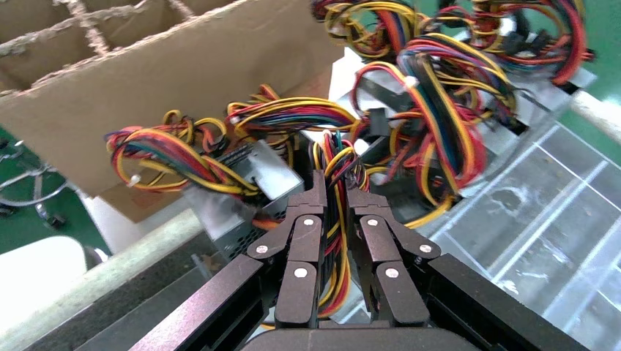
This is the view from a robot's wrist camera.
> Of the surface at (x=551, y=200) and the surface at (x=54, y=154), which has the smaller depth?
The surface at (x=54, y=154)
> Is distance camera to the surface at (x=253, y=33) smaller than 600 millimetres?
Yes
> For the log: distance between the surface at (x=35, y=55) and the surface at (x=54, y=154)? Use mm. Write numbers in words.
One hundred eight millimetres
